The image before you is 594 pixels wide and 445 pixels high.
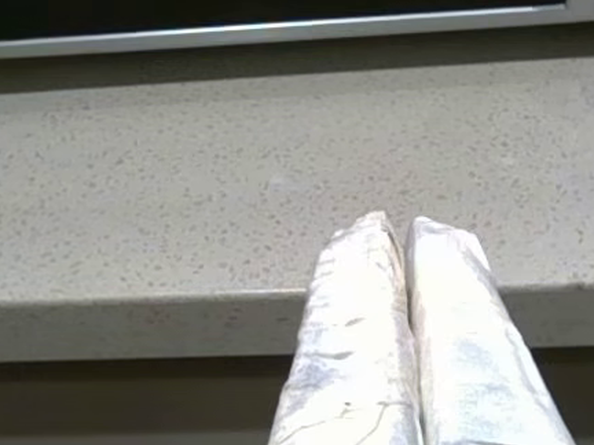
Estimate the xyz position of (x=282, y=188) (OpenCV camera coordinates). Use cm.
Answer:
(-0.6, -1.5, 43.2)

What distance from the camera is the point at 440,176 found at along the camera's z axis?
425 mm

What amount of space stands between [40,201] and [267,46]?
165 millimetres

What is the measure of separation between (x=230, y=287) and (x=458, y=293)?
10.84 inches

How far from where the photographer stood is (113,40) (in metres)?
0.501

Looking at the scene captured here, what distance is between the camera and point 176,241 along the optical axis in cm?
41.4

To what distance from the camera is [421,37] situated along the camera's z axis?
52.2 centimetres

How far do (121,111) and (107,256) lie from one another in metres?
0.117

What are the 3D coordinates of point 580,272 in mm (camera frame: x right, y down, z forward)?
(119, 21, 370)

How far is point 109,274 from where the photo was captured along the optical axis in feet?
1.320

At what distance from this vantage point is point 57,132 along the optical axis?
0.490m

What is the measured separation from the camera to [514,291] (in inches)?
14.57

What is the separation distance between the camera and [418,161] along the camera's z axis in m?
0.436

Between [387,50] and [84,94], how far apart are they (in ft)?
0.564

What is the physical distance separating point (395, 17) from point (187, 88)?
120 mm

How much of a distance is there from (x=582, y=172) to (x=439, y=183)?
2.63 inches

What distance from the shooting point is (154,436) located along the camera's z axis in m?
0.463

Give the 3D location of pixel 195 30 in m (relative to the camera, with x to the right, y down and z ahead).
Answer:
(-0.054, -0.102, 0.496)
